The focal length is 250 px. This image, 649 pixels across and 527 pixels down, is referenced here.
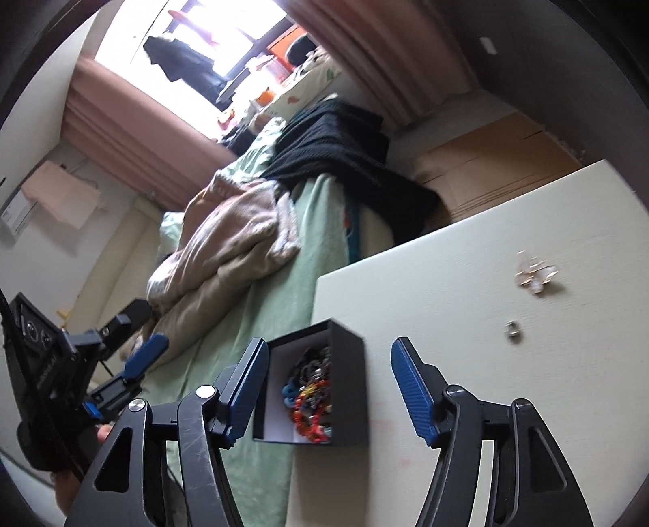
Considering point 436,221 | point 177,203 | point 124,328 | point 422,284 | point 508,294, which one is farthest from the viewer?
point 177,203

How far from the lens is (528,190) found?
595 millimetres

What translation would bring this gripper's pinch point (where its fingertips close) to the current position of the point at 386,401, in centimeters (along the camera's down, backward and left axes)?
(7.6, -7.6, -5.2)

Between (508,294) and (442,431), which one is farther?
(508,294)

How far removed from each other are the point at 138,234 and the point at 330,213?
2.163m

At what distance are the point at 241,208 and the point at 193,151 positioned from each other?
4.735 feet

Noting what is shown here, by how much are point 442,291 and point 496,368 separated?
0.093 metres

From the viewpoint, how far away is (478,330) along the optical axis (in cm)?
18.1

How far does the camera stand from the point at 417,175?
1014 mm

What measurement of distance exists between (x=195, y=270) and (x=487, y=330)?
576mm

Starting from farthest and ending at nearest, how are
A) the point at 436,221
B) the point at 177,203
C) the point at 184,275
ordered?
the point at 177,203 > the point at 436,221 > the point at 184,275

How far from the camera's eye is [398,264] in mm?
278

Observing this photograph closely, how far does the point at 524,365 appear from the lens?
139 millimetres

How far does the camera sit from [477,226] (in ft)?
0.745

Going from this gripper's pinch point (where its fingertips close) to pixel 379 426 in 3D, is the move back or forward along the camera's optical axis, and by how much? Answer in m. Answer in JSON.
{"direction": "forward", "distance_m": 0.066}

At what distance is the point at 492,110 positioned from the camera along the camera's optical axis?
844 mm

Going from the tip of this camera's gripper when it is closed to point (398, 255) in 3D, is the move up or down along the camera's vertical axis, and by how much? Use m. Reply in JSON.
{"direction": "up", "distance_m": 0.064}

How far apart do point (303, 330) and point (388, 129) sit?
57.53 inches

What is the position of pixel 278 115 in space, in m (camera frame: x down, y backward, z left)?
(-1.053, -1.339, 0.323)

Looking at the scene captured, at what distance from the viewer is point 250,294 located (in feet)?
1.520

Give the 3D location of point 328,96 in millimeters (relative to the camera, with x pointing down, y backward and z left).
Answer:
(-1030, -1141, -3)

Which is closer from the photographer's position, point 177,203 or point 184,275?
point 184,275

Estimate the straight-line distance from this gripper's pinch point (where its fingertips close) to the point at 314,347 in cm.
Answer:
13.8

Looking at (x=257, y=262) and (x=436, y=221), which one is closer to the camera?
(x=257, y=262)

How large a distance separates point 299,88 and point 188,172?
3.481 ft

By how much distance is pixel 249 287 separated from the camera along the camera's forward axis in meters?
0.491

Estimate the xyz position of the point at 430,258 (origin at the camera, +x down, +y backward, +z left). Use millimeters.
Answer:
(-21, -252, -109)
